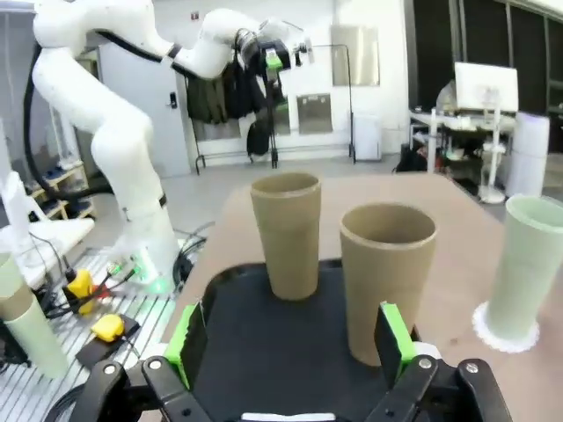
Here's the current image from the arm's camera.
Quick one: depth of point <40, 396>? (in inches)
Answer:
15.8 in.
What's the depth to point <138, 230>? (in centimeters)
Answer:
66.6 cm.
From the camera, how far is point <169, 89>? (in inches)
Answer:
138.5 in.
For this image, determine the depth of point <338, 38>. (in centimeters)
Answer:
348.6 cm.
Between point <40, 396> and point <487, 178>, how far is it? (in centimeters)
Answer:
348.3 cm.
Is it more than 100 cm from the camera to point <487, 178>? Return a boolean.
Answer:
True
